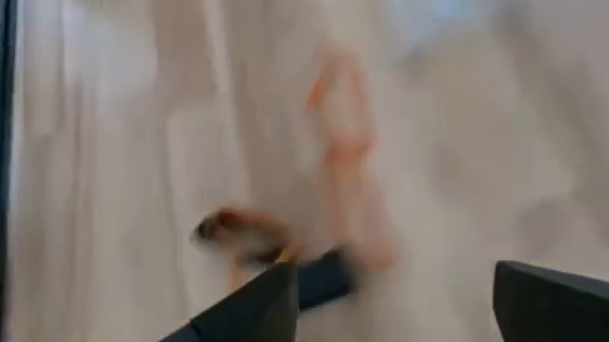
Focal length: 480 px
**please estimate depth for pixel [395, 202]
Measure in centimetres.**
25.3 centimetres.

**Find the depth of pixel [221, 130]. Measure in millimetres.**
321 millimetres.

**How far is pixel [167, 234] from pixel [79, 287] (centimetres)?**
6.9 centimetres.

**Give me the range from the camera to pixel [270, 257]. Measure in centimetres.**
26.3 centimetres.

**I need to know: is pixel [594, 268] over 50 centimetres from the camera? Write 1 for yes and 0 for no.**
0

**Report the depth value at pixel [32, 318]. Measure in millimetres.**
324 millimetres.

